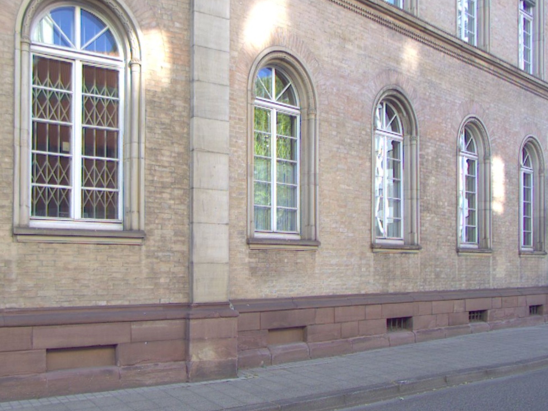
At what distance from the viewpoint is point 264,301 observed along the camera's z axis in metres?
8.01

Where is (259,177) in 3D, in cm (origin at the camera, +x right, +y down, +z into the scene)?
(-24, -43, 866)

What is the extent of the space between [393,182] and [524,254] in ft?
17.8

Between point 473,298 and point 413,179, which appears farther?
point 473,298

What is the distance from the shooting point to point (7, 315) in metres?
5.41

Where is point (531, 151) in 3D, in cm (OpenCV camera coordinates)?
(661, -129, 1550)

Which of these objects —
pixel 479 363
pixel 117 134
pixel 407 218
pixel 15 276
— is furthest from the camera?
pixel 407 218

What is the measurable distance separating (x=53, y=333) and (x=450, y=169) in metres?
9.18

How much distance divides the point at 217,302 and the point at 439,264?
6.32 m

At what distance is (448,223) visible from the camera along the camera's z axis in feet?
39.6

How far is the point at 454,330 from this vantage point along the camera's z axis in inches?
458

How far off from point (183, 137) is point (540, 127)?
1200 centimetres

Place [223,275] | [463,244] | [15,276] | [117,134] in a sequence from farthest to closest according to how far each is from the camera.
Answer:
[463,244]
[223,275]
[117,134]
[15,276]

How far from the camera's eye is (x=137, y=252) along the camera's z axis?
6.47 metres

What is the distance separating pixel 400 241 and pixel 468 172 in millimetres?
3648

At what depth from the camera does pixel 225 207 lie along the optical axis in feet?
25.0

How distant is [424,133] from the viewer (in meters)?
11.6

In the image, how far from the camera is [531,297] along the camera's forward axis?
48.0 ft

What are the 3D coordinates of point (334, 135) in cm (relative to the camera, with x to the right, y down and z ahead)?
(98, -111, 950)

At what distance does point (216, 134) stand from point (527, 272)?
35.3 feet

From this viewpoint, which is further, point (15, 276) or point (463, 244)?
point (463, 244)

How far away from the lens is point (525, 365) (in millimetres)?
9172
